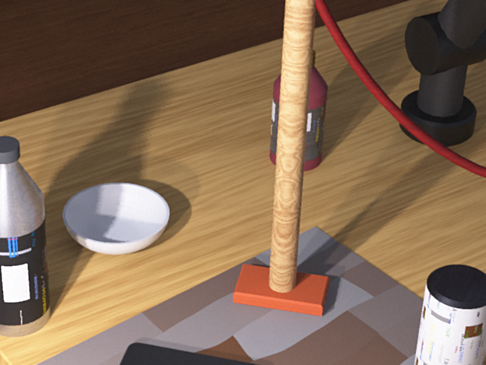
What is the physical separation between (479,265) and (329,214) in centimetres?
18.6

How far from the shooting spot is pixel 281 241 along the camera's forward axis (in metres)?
1.360

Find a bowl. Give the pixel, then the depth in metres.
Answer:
[116, 217], 1.518 metres

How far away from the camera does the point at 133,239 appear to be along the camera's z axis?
1484mm

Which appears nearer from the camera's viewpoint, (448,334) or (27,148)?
(448,334)

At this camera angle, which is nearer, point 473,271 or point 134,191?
point 473,271

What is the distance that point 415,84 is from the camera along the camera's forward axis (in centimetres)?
180.6

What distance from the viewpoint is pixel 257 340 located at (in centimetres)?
135.5

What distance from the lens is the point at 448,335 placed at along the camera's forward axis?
4.081ft

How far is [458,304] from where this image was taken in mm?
1224

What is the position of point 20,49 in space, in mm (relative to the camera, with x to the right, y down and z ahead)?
(-525, -313, 3127)

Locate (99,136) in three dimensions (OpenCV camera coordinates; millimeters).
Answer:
(-180, -58, 1668)

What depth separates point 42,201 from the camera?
1.291 metres

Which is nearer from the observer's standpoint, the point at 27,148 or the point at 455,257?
the point at 455,257

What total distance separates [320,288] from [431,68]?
1.187ft

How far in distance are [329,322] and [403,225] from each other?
0.203 m

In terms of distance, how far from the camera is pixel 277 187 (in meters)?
1.328

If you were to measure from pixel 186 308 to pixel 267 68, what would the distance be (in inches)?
20.89
